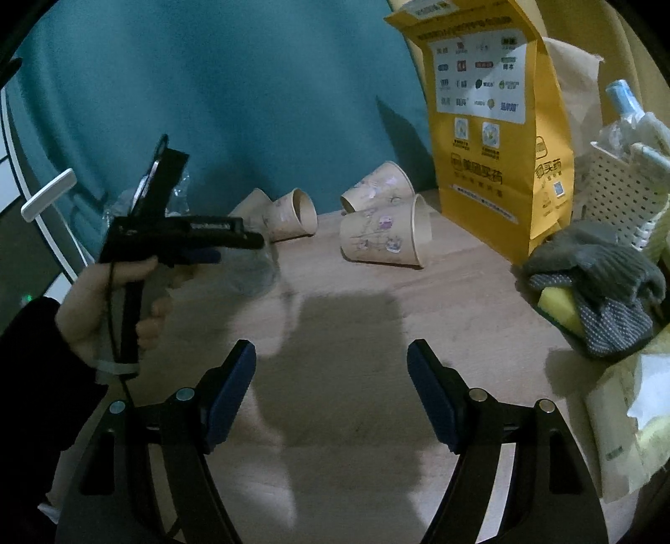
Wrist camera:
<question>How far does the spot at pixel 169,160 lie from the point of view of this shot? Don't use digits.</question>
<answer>Nineteen centimetres</answer>
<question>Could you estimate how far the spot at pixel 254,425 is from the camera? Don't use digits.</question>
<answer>Seventeen centimetres</answer>
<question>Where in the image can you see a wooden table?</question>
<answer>356,376</answer>
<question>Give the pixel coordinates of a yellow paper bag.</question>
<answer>490,125</answer>
